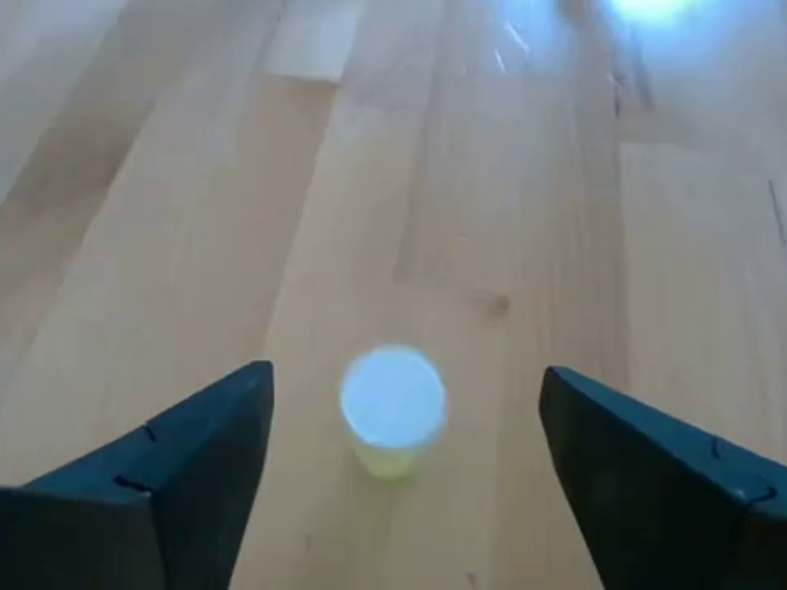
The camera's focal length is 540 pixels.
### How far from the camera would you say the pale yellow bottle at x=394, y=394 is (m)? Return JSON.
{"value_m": 0.139}

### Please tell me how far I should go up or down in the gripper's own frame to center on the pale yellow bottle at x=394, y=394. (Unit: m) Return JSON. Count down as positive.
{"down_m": 0.016}

